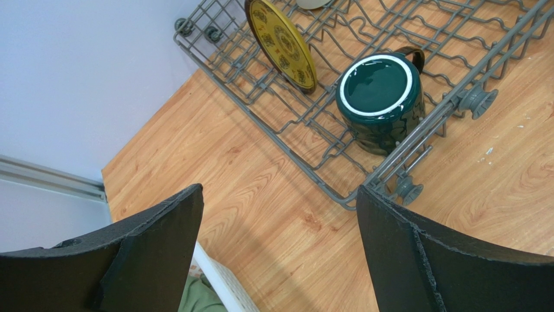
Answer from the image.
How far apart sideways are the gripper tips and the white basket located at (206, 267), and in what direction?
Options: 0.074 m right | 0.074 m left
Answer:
0.074 m left
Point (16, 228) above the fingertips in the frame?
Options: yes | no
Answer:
no
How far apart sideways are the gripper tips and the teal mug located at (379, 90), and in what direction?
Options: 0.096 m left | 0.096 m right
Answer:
0.096 m right
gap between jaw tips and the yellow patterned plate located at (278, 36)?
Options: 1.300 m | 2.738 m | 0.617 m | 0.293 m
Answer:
0.293 m
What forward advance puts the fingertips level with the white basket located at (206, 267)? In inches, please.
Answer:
0.6 in
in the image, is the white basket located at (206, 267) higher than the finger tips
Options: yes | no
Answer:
no
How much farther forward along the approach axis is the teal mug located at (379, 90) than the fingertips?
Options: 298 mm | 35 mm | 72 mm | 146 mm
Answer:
146 mm
